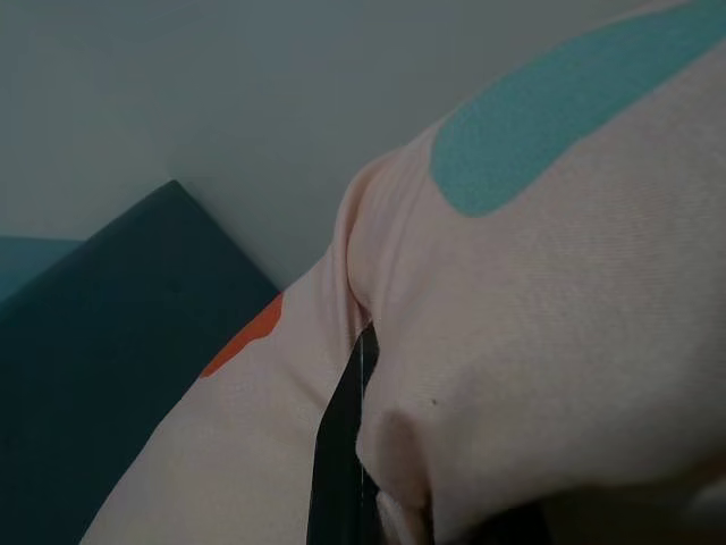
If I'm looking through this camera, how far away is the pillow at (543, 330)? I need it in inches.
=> 2 in
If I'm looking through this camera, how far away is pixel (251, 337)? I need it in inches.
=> 6 in
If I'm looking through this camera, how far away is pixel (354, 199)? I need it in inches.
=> 5 in
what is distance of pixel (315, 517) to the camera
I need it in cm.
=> 7 cm
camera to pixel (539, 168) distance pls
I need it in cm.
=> 6 cm
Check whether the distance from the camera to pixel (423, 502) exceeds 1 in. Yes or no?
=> yes
